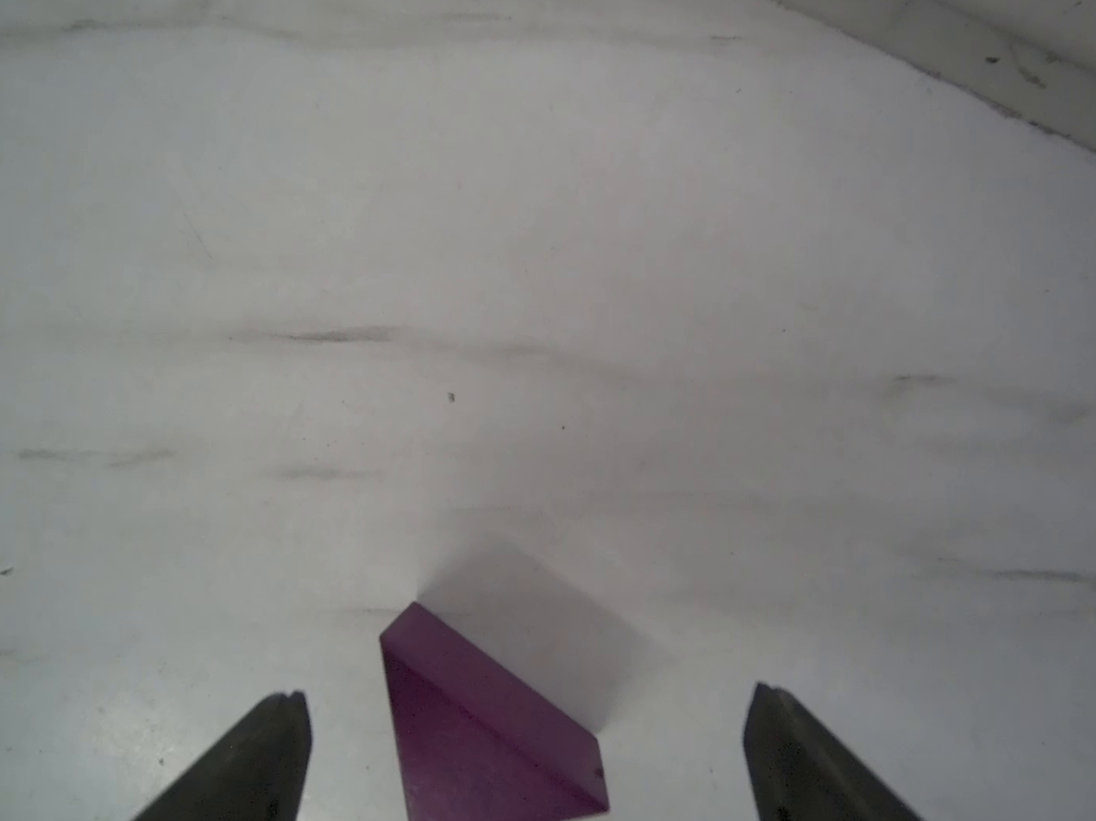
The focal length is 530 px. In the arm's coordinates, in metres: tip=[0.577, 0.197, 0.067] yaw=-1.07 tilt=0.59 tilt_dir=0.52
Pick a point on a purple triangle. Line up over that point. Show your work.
Purple triangle: pixel (482, 749)
Going straight down, the gripper lands at: (533, 651)
Error right in the image ≈ -0.010 m
Error up in the image ≈ -0.010 m
Image right, in the arm's axes = (cos(yaw), sin(yaw)) = (cos(-1.07), sin(-1.07)) = (0.480, -0.877)
Image up, in the arm's axes = (-sin(yaw), cos(yaw)) = (0.877, 0.480)
Move = error right * image right + error up * image up = -0.010 * (0.480, -0.877) + (-0.010) * (0.877, 0.480) = (-0.014, 0.004) m
New position = tip + move = (0.577, 0.197) + (-0.014, 0.004) = (0.563, 0.201) m
Length of the move = sqrt((-0.014)^2 + 0.004^2) = 0.015 m
Lined up before moving (within 0.02 m)? 0.015 < 0.02, so yes
